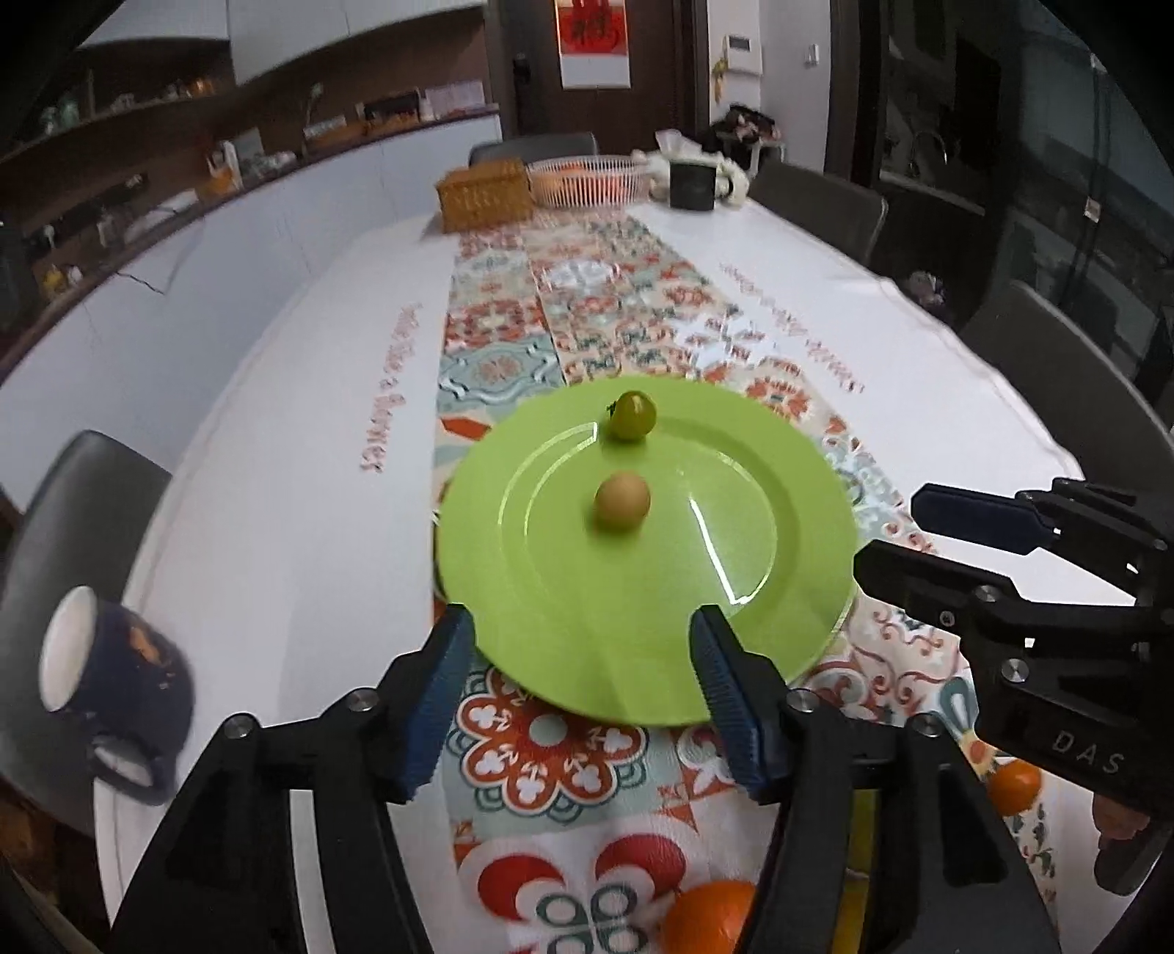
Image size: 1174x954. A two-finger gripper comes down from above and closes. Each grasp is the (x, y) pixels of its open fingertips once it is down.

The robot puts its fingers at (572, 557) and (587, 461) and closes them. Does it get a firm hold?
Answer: No

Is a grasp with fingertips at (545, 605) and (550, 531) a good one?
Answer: No

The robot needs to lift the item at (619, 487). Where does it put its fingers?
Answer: [[587, 501], [655, 528]]

